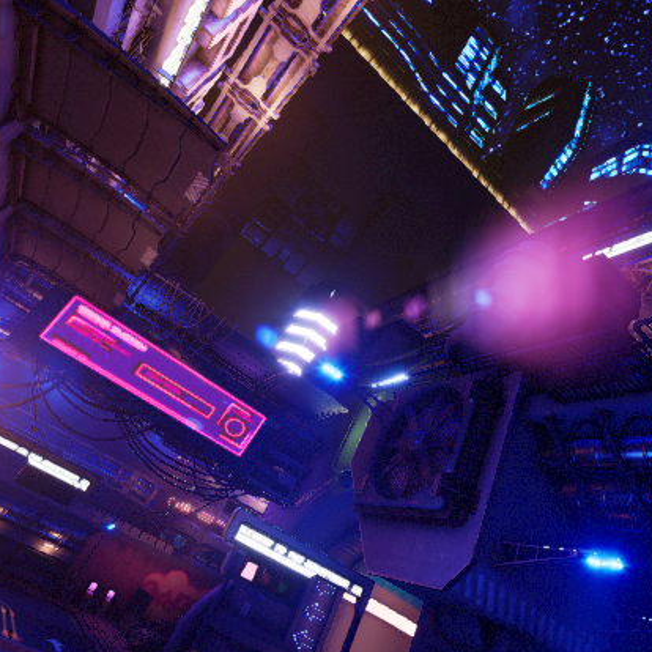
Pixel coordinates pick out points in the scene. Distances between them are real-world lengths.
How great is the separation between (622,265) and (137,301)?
1498 inches

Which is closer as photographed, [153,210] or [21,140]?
[21,140]

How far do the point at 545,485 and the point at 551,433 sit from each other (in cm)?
172

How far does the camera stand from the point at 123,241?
17048 millimetres

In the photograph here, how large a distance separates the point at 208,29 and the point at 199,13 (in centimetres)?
66

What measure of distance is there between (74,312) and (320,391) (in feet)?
43.2

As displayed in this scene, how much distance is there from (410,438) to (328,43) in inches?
634

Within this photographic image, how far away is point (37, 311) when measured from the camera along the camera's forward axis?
1067 inches

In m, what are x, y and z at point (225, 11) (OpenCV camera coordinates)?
(-2.77, -9.07, 14.83)

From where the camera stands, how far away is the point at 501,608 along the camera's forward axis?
12.4 m

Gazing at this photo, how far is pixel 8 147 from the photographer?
47.3 ft

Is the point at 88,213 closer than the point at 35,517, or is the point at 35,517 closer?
the point at 88,213

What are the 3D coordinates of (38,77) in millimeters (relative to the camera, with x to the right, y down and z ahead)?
(-6270, -5537, 12034)

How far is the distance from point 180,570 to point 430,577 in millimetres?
42856

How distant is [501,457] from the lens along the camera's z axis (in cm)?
1289

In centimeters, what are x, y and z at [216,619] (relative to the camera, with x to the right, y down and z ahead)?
(-582, 1631, 2947)

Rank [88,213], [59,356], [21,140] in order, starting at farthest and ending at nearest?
1. [59,356]
2. [88,213]
3. [21,140]

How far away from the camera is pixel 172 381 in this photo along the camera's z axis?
1151 inches

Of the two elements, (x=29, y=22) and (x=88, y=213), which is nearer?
(x=29, y=22)

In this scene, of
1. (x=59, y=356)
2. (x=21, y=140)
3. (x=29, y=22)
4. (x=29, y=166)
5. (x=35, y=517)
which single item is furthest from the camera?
(x=35, y=517)

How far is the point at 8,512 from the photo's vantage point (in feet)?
146

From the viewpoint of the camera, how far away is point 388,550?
14.3 meters

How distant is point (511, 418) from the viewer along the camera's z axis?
1341 centimetres
